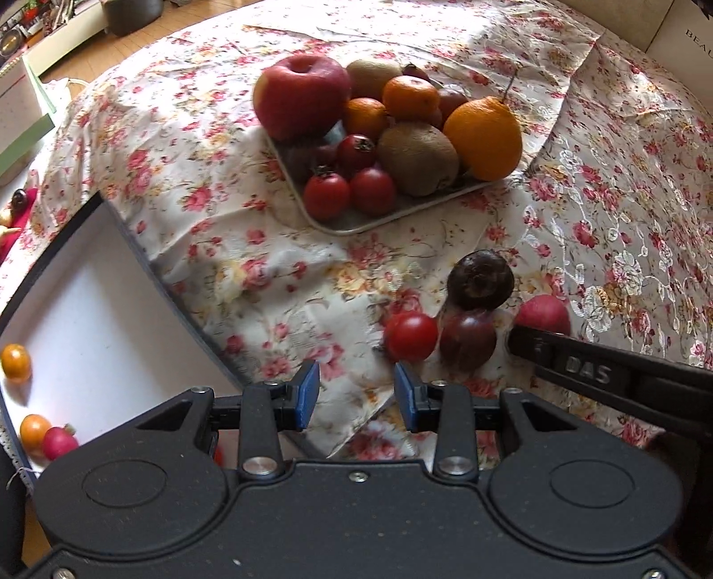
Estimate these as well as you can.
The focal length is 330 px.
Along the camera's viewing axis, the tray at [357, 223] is nine inches out.
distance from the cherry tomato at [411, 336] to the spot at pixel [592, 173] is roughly eleven inches
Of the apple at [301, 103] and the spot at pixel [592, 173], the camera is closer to the apple at [301, 103].
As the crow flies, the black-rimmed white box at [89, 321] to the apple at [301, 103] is ten inches.
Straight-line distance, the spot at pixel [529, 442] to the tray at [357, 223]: seven inches.
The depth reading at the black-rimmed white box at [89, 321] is eight inches.
